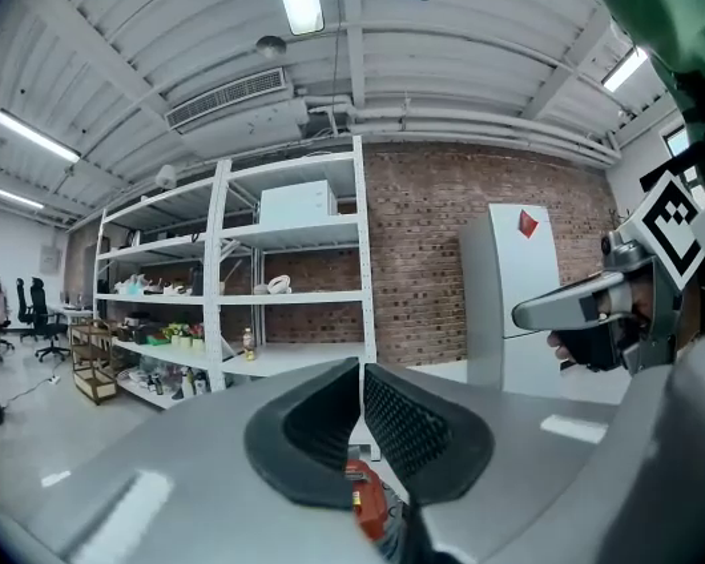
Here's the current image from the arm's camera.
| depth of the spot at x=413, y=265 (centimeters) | 167 |
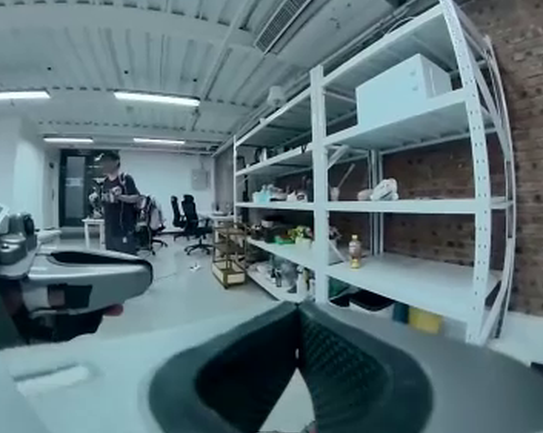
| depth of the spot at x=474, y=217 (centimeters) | 111 |
